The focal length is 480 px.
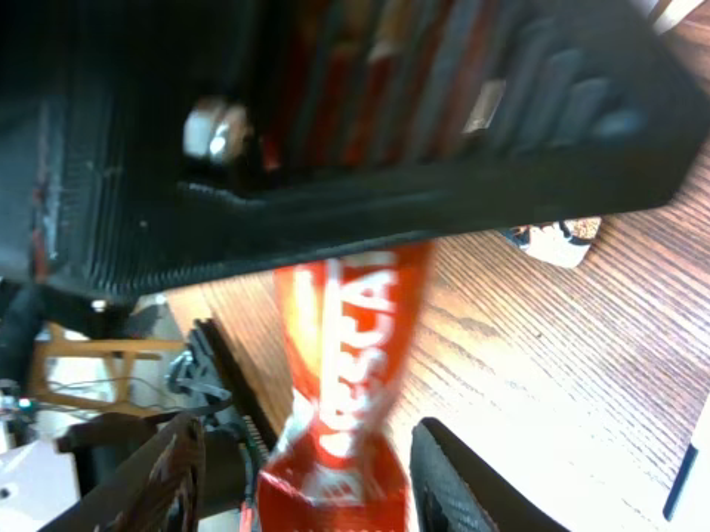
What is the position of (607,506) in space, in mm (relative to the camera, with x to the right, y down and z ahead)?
(115, 111, 231)

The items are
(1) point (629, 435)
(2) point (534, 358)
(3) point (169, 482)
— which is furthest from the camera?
(2) point (534, 358)

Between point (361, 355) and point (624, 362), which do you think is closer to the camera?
point (361, 355)

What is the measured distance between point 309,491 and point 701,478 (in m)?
0.179

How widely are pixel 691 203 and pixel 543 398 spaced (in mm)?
112

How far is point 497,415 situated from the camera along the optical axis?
270 mm

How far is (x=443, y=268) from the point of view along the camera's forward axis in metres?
0.299

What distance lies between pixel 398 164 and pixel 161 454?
5.6 cm

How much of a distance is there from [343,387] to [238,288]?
1.303 feet

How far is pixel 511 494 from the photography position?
6.5 cm

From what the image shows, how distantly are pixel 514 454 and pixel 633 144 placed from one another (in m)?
0.238

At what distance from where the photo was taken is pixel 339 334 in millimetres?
76

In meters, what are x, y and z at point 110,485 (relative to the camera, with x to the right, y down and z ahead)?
(-0.033, 0.030, 0.062)

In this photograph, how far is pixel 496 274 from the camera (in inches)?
10.82

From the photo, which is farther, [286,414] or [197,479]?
[286,414]

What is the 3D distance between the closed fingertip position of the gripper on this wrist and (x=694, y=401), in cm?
19.0

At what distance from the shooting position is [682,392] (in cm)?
21.3

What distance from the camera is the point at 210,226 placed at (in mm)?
49

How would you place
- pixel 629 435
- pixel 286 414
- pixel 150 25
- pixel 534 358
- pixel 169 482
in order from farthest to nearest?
pixel 286 414 > pixel 534 358 > pixel 629 435 > pixel 169 482 > pixel 150 25

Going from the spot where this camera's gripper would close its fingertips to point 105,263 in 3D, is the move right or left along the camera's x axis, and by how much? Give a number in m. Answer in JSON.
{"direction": "left", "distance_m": 0.016}

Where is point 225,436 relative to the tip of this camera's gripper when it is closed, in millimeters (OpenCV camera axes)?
(-97, 105, 287)

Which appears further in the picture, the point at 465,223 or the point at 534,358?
the point at 534,358

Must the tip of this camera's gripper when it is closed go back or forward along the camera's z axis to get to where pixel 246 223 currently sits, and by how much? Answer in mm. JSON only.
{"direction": "back", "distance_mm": 44}

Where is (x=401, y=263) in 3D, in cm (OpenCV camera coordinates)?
(0.7, 0.0, 7.2)

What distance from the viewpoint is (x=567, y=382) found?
0.246 metres

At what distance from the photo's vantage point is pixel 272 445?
0.394m
